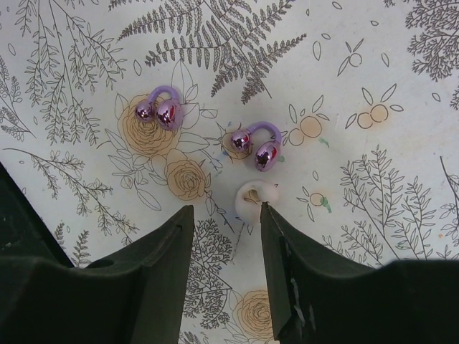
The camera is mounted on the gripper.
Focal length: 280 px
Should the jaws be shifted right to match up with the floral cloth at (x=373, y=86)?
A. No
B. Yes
B
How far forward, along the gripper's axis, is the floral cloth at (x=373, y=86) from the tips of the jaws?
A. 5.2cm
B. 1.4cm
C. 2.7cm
A
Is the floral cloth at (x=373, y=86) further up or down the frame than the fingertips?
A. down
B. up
B
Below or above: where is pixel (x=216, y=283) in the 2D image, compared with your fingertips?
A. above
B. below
B
